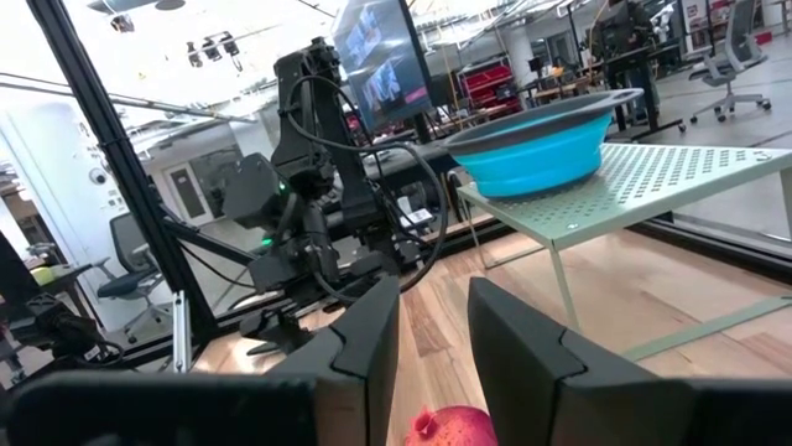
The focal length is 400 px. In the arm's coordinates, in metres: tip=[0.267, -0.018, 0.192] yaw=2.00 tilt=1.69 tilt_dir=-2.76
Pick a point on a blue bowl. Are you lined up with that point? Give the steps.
Blue bowl: pixel (529, 153)
Going straight down, the gripper lands: below the picture
Offset right in the picture ≈ 0.120 m
Offset up in the picture ≈ 0.303 m
Picture right, in the arm's axes = (cos(yaw), sin(yaw)) = (cos(2.00), sin(2.00)) = (-0.416, 0.909)
Picture up, in the arm's axes = (-sin(yaw), cos(yaw)) = (-0.909, -0.416)
Move = offset right * picture right + offset up * picture up = 0.120 * (-0.416, 0.909) + 0.303 * (-0.909, -0.416) = (-0.325, -0.017) m
Target = tip + move = (0.267, -0.018) + (-0.325, -0.017) = (-0.058, -0.035) m
Length of the move = sqrt((-0.325)^2 + (-0.017)^2) = 0.325 m
Lined up (within 0.02 m)? 0.325 >= 0.02, so no
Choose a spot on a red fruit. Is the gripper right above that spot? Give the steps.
Red fruit: pixel (454, 426)
Going straight down, the gripper lands: below the picture
Offset right in the picture ≈ -0.019 m
Offset up in the picture ≈ 0.103 m
Picture right, in the arm's axes = (cos(yaw), sin(yaw)) = (cos(2.00), sin(2.00)) = (-0.416, 0.909)
Picture up, in the arm's axes = (-sin(yaw), cos(yaw)) = (-0.909, -0.416)
Move = offset right * picture right + offset up * picture up = -0.019 * (-0.416, 0.909) + 0.103 * (-0.909, -0.416) = (-0.086, -0.060) m
Target = tip + move = (0.267, -0.018) + (-0.086, -0.060) = (0.181, -0.078) m
Length of the move = sqrt((-0.086)^2 + (-0.060)^2) = 0.105 m
Lined up (within 0.02 m)? 0.105 >= 0.02, so no
